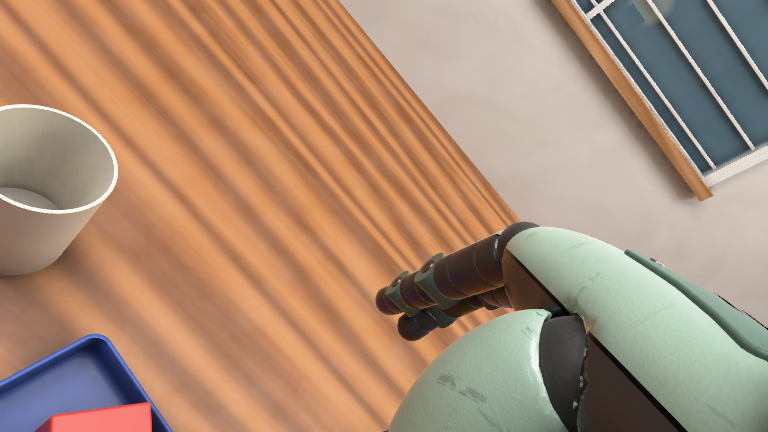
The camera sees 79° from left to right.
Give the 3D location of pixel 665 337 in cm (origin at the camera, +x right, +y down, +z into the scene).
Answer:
(3.7, 1.6, 6.2)

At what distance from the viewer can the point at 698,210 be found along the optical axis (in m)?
2.011

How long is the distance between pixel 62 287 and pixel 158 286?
6.2cm

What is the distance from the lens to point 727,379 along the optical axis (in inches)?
2.10

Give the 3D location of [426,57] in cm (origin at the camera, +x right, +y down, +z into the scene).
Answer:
(19.1, -71.1, 210.7)

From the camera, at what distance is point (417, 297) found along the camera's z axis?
15.7cm

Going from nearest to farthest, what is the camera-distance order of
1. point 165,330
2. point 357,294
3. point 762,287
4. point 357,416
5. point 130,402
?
point 130,402 → point 165,330 → point 357,416 → point 357,294 → point 762,287

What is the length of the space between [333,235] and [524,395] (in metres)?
0.457

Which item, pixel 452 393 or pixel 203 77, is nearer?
pixel 452 393

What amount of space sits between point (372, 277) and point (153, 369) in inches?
10.05

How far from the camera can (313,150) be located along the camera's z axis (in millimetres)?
571

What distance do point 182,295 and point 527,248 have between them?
1.083 ft

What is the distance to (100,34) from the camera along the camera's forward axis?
436 mm

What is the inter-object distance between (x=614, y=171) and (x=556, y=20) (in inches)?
27.27

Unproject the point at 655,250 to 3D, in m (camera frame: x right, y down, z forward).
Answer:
(1.247, 0.158, 2.159)

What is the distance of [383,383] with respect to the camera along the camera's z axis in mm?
465

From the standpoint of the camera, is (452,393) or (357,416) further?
(357,416)

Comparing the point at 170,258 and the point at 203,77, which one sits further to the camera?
the point at 203,77

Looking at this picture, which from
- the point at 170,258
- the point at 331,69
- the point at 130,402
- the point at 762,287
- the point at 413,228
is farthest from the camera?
the point at 762,287

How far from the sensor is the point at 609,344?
2.60 inches

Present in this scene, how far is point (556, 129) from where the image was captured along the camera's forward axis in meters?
2.058

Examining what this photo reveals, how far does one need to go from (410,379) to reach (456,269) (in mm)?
390

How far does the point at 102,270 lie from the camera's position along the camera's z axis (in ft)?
1.099
